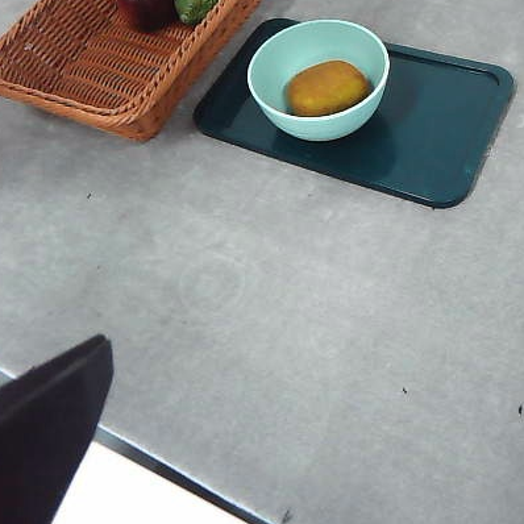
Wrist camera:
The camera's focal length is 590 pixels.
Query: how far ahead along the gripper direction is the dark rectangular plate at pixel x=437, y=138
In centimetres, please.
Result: I'd say 39.5 cm.
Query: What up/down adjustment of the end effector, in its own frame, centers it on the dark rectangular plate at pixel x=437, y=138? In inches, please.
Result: The gripper should go 2.2 in down.
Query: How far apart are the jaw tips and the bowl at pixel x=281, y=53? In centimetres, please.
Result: The bowl at pixel x=281, y=53 is 44.6 cm away.
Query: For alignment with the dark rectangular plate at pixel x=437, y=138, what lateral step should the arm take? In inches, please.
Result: 3.7 in to the right, more or less.
